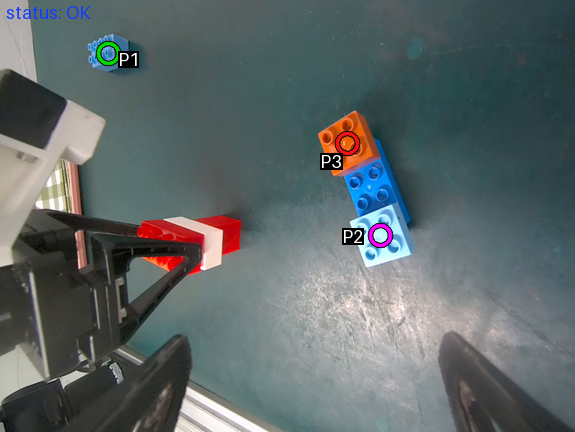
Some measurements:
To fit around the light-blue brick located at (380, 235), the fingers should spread 3.4 cm.
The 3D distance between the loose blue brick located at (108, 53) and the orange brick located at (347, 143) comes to 39.0 cm.
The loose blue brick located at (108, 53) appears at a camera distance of 35.8 cm.
